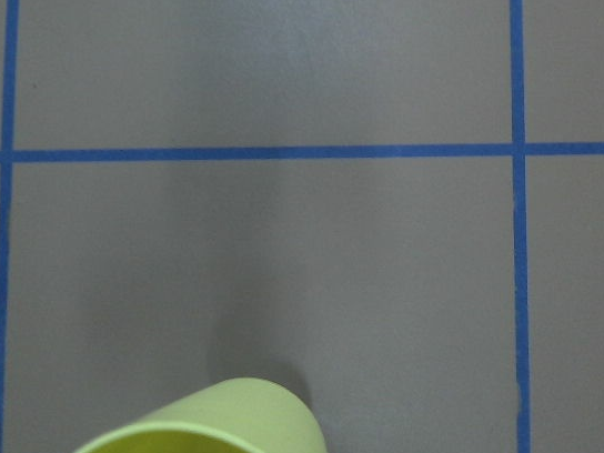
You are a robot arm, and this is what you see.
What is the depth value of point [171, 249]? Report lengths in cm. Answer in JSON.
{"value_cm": 38.0}
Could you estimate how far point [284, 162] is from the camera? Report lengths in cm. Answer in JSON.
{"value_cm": 38.3}
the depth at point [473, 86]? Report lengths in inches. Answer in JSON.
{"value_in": 15.2}
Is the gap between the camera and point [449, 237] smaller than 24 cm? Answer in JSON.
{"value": false}
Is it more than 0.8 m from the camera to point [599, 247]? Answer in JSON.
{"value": false}
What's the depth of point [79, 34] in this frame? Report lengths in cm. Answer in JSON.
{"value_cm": 38.7}
